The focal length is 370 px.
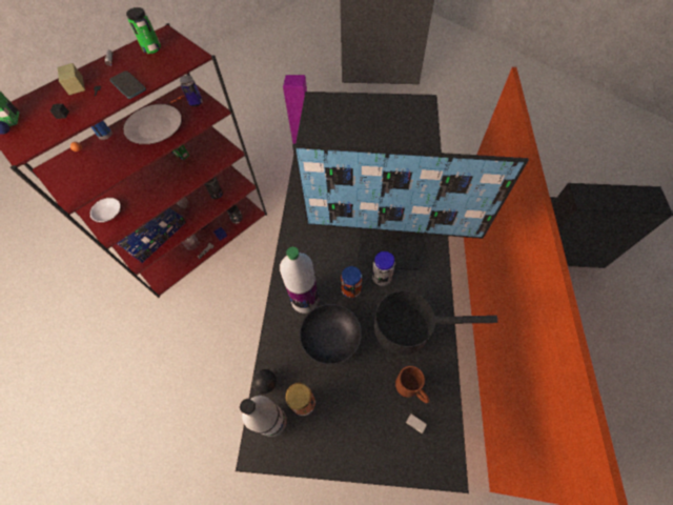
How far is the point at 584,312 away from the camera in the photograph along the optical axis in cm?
191.3

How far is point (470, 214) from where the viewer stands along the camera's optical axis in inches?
42.46

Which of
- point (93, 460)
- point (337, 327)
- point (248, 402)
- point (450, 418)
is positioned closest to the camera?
point (248, 402)

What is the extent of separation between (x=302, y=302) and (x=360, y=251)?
0.951 feet

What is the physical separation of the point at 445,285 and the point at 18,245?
97.29 inches

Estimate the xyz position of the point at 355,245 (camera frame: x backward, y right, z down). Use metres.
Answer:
(-1.302, 0.068, -0.024)

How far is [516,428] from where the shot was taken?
1323mm

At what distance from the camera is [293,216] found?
1.373 metres

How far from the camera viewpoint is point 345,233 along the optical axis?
132.9cm

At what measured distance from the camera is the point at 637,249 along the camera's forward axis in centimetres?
208.3

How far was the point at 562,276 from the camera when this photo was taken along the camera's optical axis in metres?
1.080

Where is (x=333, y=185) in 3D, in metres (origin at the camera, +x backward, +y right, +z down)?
(-1.039, -0.007, -0.185)

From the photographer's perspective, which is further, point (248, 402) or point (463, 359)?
point (463, 359)

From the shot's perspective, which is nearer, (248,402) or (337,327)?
(248,402)

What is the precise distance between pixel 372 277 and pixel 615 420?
1378 mm

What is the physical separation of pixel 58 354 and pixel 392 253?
1791 mm

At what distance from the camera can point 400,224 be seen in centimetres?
116.5

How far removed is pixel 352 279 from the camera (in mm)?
1121

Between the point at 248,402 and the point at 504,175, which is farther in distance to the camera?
the point at 504,175

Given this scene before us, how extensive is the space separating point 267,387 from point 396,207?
62.3 centimetres

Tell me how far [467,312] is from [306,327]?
1.113 m

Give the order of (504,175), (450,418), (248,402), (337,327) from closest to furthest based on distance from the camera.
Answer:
1. (248,402)
2. (504,175)
3. (450,418)
4. (337,327)

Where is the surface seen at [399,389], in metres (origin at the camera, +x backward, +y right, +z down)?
(-1.037, 0.173, 0.380)
